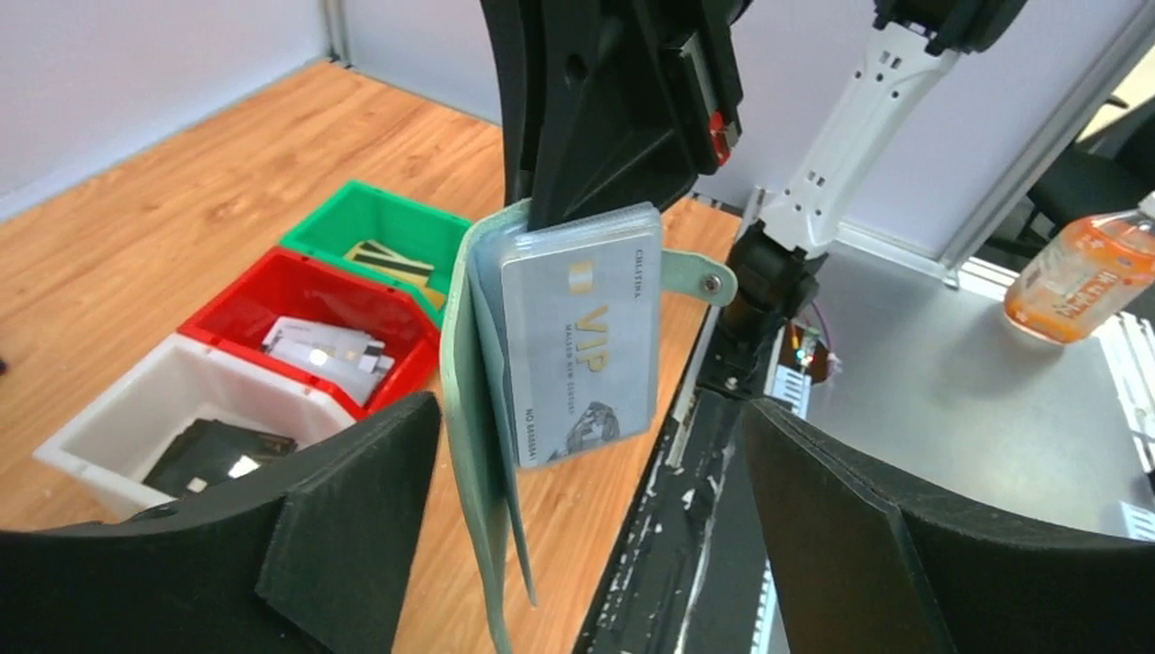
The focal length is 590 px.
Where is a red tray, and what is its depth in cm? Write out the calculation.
Position in the image: (290, 286)
Endpoints: (232, 283), (427, 378)
Apparent size = sqrt((427 - 232)**2 + (378 - 283)**2) = 217 px
True size ~ 18.5 cm
Distance from the camera = focal length * true size / apparent size = 590 * 18.5 / 217 = 50.3 cm
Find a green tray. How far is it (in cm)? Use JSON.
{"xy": [362, 214], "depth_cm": 63.2}
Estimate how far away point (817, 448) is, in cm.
10.4
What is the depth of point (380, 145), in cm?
80.1
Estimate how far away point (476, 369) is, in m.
0.17
